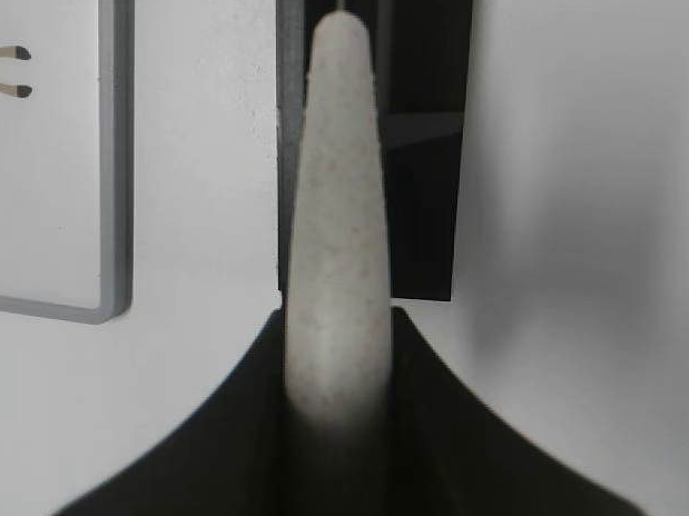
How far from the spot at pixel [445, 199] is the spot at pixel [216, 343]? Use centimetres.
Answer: 13.1
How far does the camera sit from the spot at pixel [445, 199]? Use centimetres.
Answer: 23.1
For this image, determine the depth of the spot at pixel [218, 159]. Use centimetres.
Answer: 24.3
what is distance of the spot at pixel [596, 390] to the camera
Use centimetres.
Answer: 25.2
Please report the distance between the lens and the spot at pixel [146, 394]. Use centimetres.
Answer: 28.3
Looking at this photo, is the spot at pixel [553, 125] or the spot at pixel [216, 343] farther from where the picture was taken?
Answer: spot at pixel [216, 343]
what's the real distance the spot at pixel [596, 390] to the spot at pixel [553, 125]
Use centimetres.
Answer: 12.2
